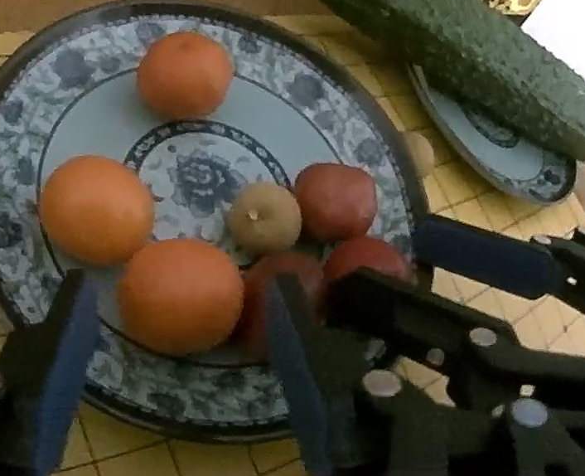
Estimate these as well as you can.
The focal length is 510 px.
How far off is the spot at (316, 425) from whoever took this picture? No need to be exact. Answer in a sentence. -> The spot at (316, 425) appears at a camera distance of 8 cm.
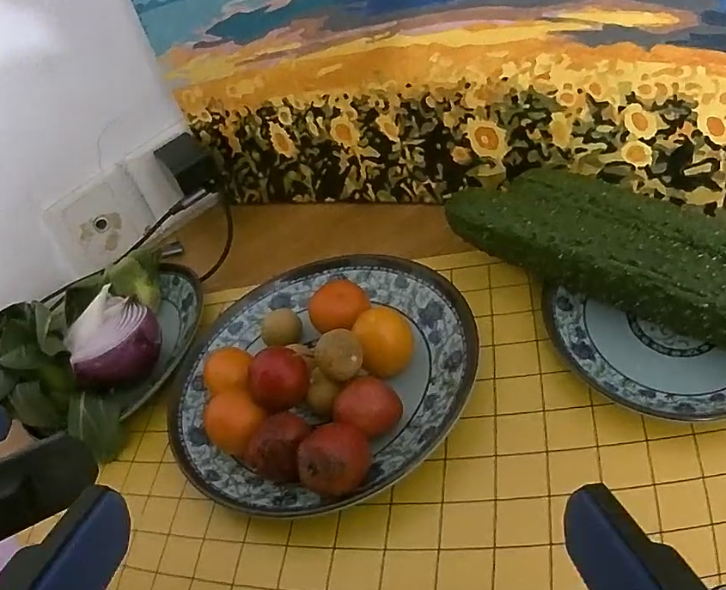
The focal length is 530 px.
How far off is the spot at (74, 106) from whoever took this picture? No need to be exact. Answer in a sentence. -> The spot at (74, 106) appears at a camera distance of 41 cm.
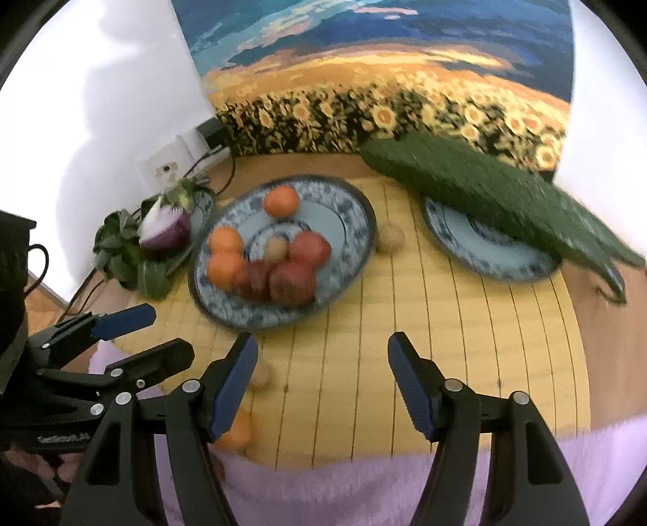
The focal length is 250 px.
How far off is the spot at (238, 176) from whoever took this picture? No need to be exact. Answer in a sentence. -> The spot at (238, 176) appears at a camera distance of 35 cm.
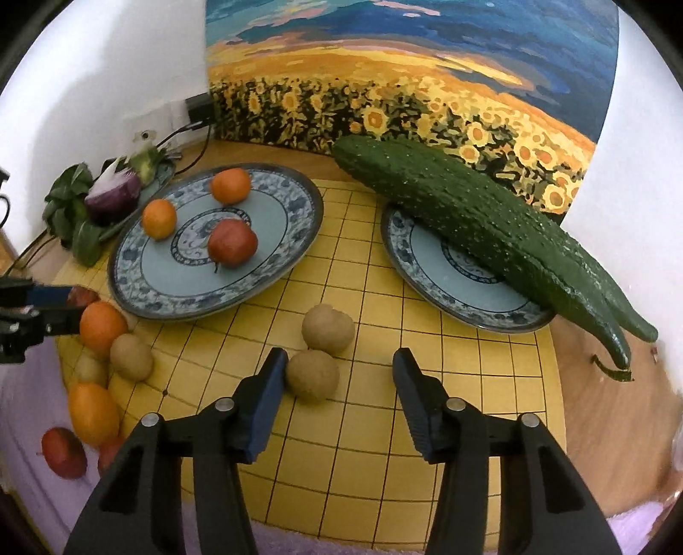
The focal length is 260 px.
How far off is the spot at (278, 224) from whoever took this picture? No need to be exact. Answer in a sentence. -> The spot at (278, 224) appears at a camera distance of 19 cm.
